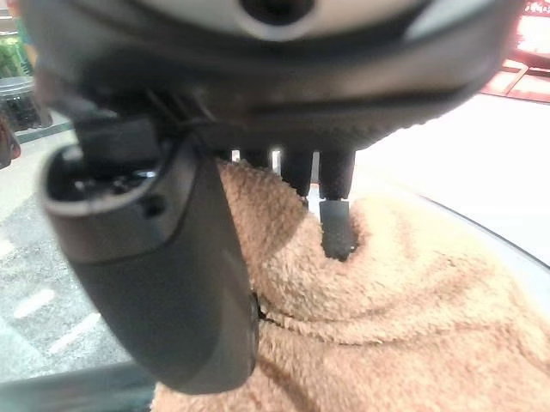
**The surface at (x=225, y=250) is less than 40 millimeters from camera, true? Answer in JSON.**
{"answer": false}

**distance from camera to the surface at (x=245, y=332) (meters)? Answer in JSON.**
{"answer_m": 0.077}

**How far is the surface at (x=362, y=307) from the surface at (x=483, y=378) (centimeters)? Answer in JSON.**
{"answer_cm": 5.4}

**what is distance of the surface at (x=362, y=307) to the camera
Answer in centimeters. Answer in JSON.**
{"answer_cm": 8.1}

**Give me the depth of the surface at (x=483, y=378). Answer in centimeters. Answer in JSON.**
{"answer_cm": 8.9}

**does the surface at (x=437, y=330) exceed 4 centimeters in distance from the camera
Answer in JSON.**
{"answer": true}

